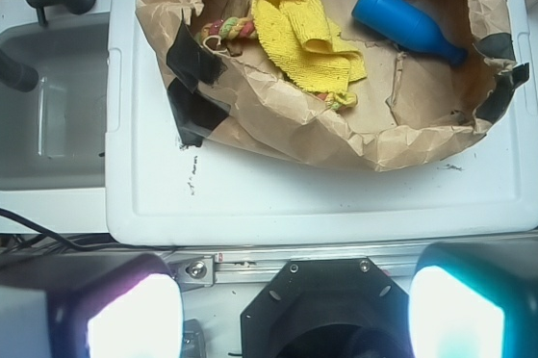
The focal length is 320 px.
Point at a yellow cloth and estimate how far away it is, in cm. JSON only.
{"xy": [278, 23], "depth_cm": 26.5}
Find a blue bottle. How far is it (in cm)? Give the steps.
Pixel: (402, 23)
Edges: (402, 45), (421, 12)
Size in pixels = sqrt((421 - 402)^2 + (45 - 12)^2) = 38 px
Real size ≈ 3.1 cm
Depth = focal length * real size / size in pixels = 320 * 3.1 / 38 = 26.1 cm
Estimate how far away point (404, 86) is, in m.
0.285
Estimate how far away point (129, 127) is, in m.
0.297
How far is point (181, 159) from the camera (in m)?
0.293
